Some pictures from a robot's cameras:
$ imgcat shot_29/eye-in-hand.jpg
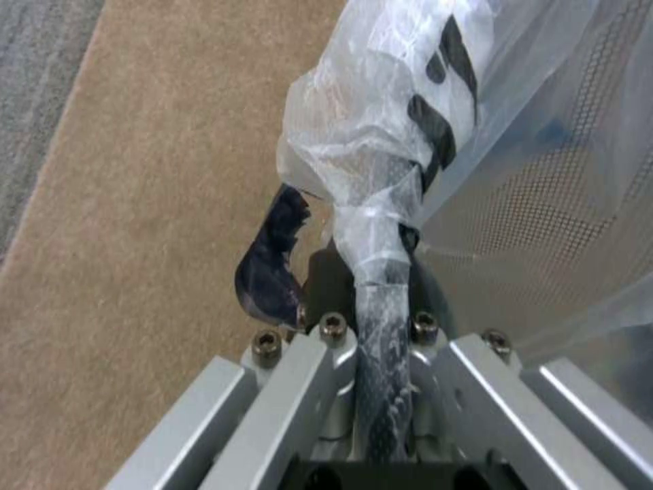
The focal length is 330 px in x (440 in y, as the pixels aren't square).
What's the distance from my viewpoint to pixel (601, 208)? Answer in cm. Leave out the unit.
18.5

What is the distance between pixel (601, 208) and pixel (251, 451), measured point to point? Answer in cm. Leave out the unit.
21.4

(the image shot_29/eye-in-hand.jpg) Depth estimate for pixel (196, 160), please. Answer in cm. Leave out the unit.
43.6

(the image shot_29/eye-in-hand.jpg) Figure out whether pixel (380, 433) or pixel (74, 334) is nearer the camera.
pixel (380, 433)

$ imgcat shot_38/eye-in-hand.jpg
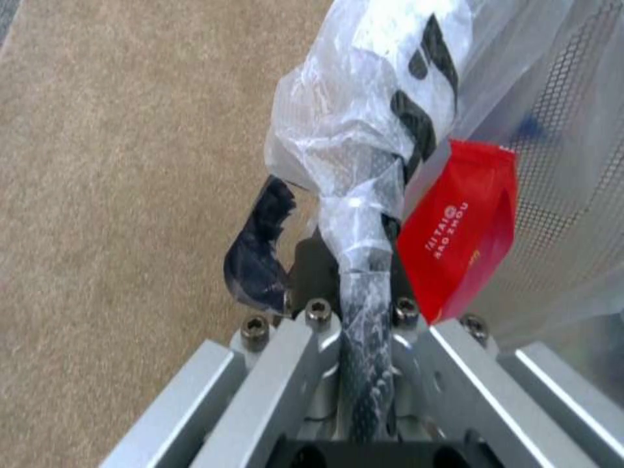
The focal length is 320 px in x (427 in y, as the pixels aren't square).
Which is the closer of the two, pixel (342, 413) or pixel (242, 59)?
pixel (342, 413)

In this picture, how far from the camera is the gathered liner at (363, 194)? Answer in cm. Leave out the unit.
10.9

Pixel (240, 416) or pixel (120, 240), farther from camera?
pixel (120, 240)

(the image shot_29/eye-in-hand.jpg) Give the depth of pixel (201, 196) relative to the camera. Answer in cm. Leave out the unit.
42.5

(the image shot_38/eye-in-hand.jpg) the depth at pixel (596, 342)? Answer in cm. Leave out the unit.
19.7

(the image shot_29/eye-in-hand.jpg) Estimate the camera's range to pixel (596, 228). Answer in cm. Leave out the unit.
19.0

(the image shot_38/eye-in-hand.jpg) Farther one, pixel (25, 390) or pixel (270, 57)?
pixel (270, 57)

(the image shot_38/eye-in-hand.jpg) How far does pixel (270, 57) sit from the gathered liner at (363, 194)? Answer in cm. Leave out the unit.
43.8

